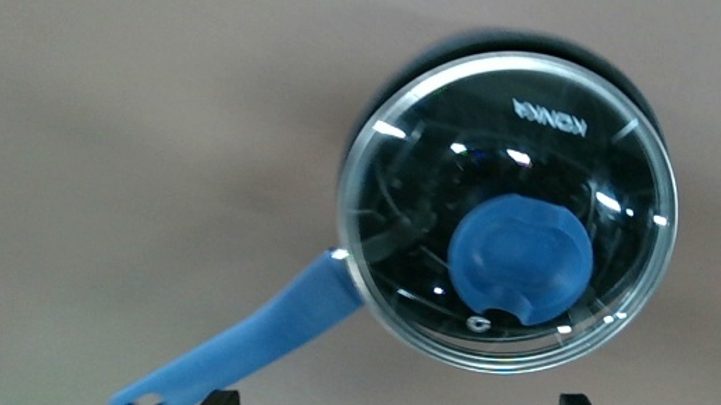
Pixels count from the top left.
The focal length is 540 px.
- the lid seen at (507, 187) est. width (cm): 16.5
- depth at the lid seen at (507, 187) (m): 0.247
